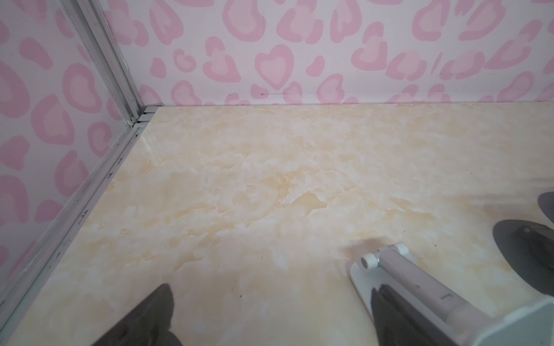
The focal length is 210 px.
<question>How far off is the spot at (233, 215) from whoever took this picture, in millimeters? Roughly is fine.</question>
<answer>246</answer>
<question>Estimate depth: the white stand @ (402, 274). (in millimeters) Roughly is fine.</question>
<answer>167</answer>
<question>From this vantage point, how far off is the spot at (366, 191), in millimeters? Roughly is fine.</question>
<answer>272</answer>
<question>Not the pixel distance, the real one: how far is the white stand @ (402, 274) from the spot at (160, 17), in millimeters? Roughly is fine.</question>
<answer>465</answer>
<question>Estimate the distance between the camera and the spot at (352, 179). (in millimeters) Roughly is fine.</question>
<answer>286</answer>
<question>Depth to the spot at (252, 300), please. (in millimeters) Roughly is fine.</question>
<answer>188</answer>
